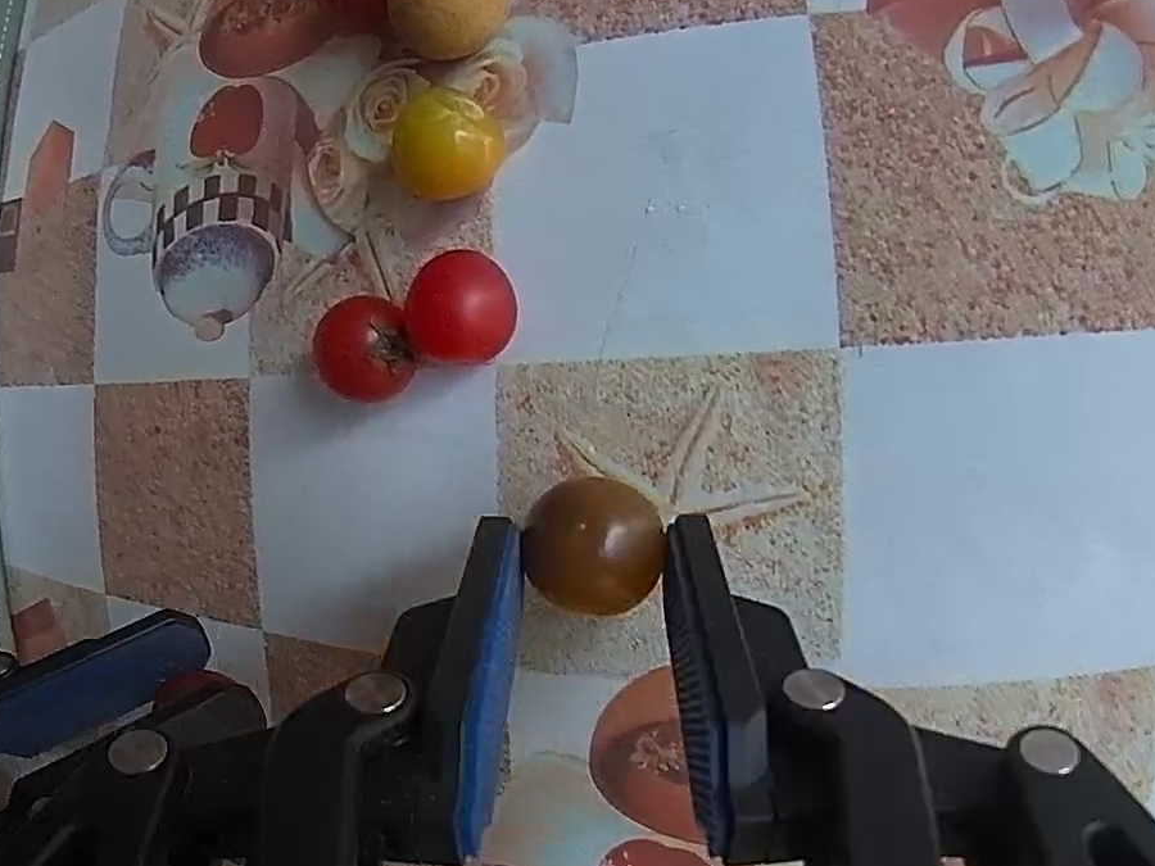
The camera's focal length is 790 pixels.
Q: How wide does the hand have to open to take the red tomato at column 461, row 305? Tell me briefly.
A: Best guess: 2.1 cm.
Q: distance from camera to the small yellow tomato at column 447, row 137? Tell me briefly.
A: Roughly 14.1 cm from the viewpoint.
